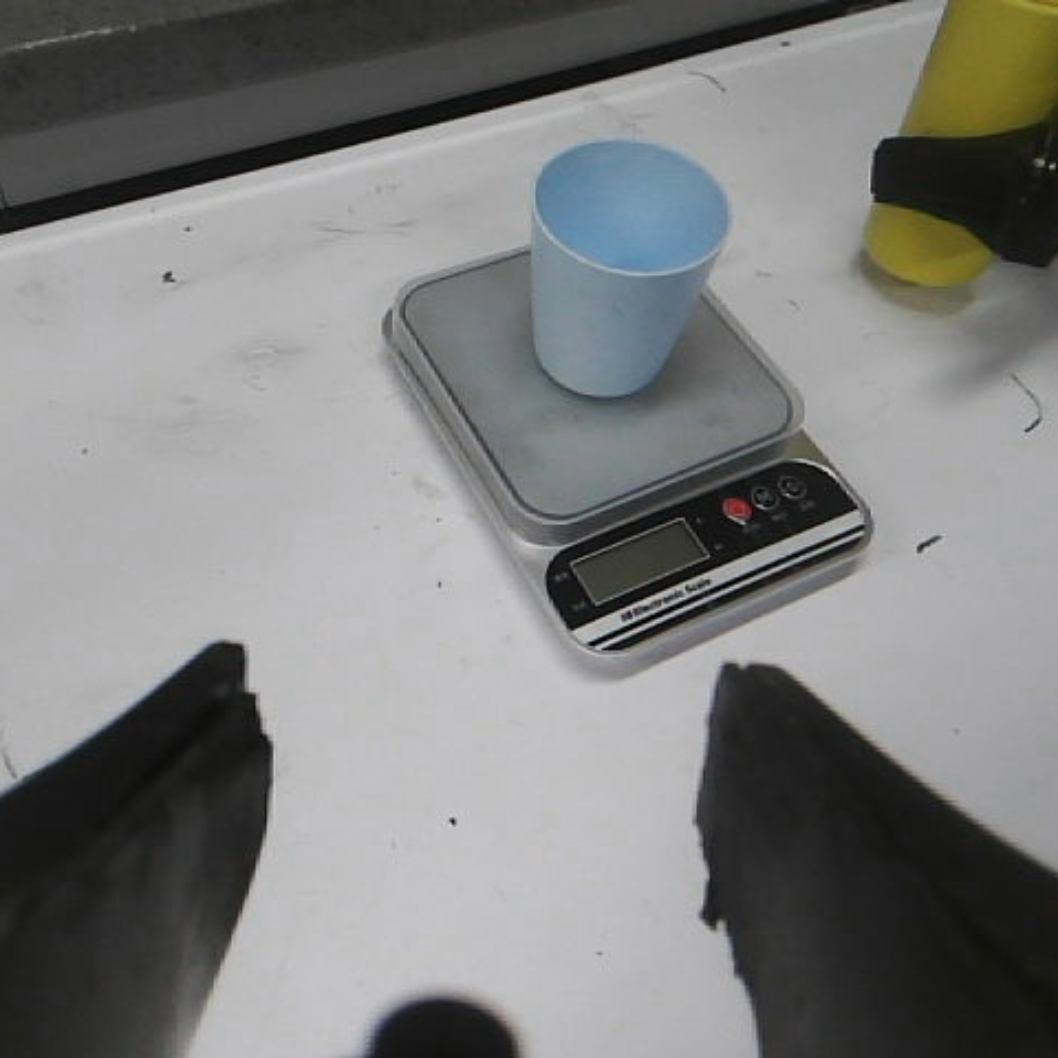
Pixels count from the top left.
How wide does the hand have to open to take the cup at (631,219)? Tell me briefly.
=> About 6.8 centimeters, judging by the image.
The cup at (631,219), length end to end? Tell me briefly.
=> Best guess, 9.9 centimeters.
